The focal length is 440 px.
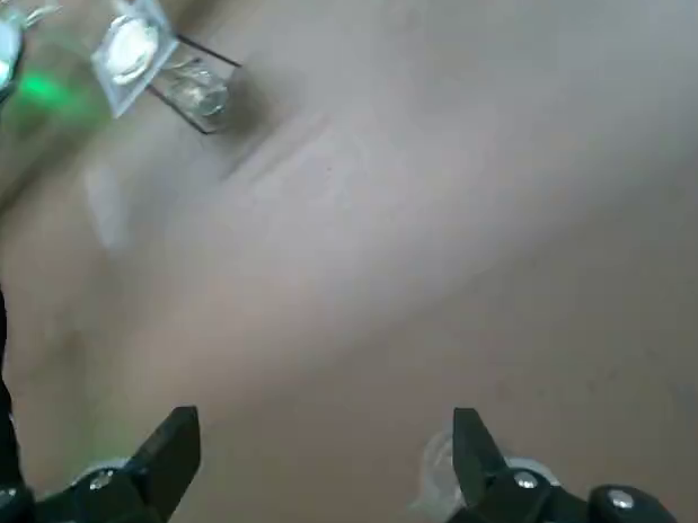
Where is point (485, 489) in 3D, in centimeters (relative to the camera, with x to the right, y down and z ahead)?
(3.3, 5.4, 10.3)

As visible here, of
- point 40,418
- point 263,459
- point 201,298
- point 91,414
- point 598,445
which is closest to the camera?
point 598,445

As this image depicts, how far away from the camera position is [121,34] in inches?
22.26

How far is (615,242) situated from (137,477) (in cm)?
41.8

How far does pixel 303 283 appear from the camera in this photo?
0.54 m

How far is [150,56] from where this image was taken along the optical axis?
0.53 meters

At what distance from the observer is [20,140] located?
0.91 m

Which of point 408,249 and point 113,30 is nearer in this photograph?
point 408,249

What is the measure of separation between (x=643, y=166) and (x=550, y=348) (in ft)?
0.61

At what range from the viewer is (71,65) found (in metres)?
0.87

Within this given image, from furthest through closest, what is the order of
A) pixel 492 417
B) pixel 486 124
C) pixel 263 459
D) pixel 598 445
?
pixel 263 459 → pixel 486 124 → pixel 492 417 → pixel 598 445

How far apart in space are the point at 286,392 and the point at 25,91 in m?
0.91

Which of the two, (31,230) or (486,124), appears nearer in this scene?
(486,124)

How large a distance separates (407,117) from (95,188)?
1.901ft

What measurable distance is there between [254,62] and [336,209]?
0.28 meters

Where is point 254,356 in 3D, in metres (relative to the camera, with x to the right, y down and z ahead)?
(-0.121, 0.122, 0.560)

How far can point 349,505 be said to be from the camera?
0.47m

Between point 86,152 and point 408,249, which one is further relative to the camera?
point 86,152

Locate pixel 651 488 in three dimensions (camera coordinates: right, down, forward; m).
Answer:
(0.250, 0.188, 0.357)

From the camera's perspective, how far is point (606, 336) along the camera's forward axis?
387mm

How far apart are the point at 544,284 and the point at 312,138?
13.13 inches

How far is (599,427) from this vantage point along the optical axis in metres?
0.38

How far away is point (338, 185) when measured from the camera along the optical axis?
53.9cm
